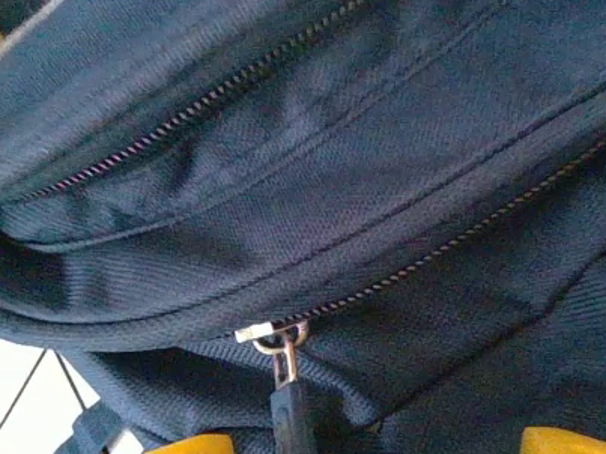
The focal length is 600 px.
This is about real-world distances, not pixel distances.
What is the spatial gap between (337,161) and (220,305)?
3.1 cm

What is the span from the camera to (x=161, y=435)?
0.116m

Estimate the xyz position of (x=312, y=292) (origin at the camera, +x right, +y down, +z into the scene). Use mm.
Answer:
(2, 11, 98)

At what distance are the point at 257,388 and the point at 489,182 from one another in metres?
0.058

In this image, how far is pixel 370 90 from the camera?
100 millimetres

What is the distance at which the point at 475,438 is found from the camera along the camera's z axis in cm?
9.9

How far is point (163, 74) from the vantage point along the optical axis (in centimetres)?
9.9

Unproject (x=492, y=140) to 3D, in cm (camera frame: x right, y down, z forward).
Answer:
(2.9, -1.3, 9.0)

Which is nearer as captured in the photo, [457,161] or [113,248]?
[457,161]

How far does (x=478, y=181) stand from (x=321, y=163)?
2.7 centimetres

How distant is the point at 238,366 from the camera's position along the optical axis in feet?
0.382

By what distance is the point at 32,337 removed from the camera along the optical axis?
11.5 centimetres

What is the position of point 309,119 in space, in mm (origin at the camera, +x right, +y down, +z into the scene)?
(1, -18, 103)

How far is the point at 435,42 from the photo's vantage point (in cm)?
9.8

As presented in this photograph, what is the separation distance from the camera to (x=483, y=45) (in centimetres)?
9.6

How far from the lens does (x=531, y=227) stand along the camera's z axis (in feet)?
0.332

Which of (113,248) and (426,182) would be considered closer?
(426,182)

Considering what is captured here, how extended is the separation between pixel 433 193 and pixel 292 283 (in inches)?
1.06

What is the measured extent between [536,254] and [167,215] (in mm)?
66

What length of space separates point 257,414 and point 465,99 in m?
0.067
